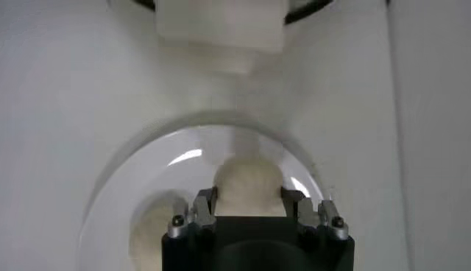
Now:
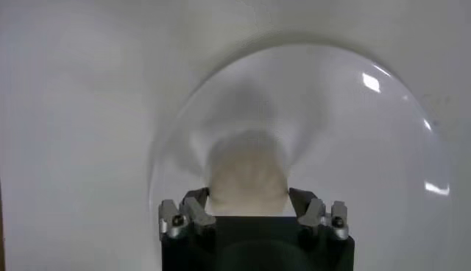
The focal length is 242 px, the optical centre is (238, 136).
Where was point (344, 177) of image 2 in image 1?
hidden
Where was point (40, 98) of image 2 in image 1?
[8, 156]
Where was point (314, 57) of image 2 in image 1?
[218, 139]
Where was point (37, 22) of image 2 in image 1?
[17, 101]
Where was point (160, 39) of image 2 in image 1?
[108, 118]
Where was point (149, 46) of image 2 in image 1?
[99, 123]
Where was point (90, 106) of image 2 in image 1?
[48, 164]
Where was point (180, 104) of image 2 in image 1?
[118, 166]
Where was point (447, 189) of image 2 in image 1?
hidden
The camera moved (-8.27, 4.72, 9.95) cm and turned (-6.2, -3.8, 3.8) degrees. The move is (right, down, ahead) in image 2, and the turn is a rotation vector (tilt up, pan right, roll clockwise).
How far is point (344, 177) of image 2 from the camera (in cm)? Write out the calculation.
Match in image 1: hidden, so can't triangulate
Depth ~ 26.0 cm
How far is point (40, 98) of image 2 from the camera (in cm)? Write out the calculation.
Match in image 1: (8, 156)
Lens distortion: small
With the camera's turn undone = (8, 156) rotated by (6.2, 3.8, -3.8) degrees = (39, 143)
Parallax in y = 143 - 98 = 45 px
Pixels from centre = 143 - 136 = 7 px
Depth = (focal length * move down - pixels from centre * move ahead) / parallax = (242 * 4.72 - 7 * 9.95) / 45 = (1142.24 - 69.65) / 45 = 1072.59 / 45 = 23.8 cm
